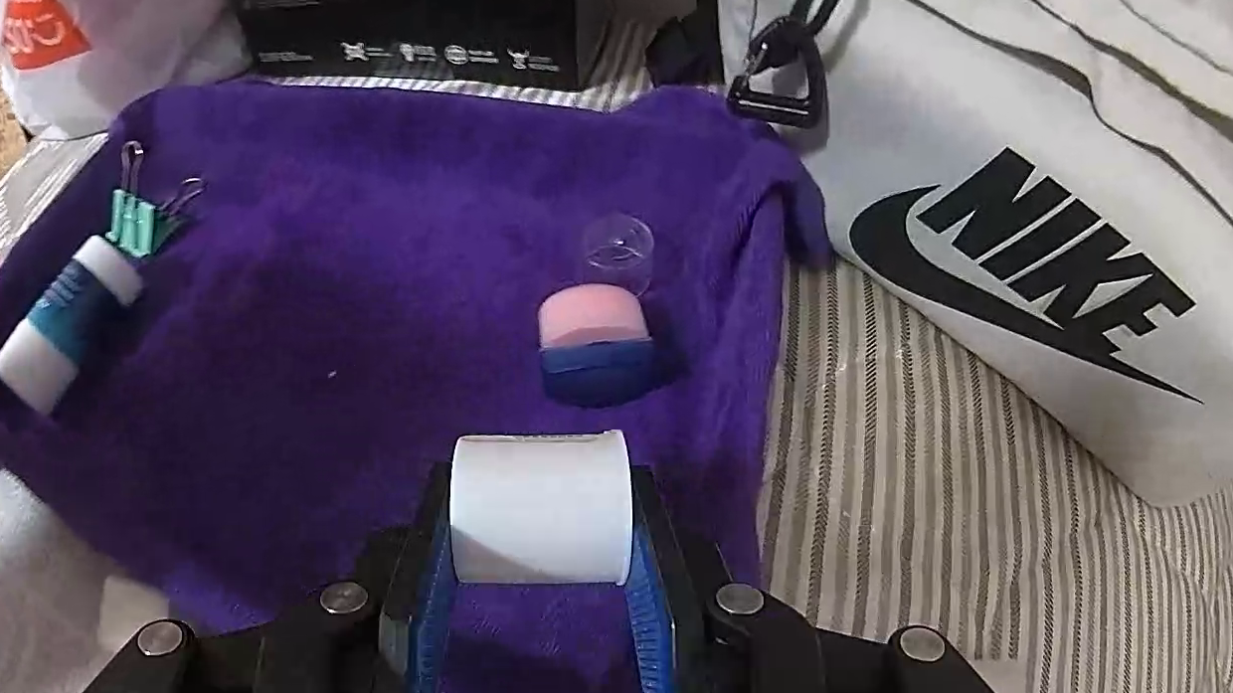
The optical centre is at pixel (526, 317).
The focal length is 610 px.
Give the 3D coordinates of the white cylinder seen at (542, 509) relative to the camera origin, in m, with the axis convention x forward, y right, z down.
(0.102, 0.000, 0.032)
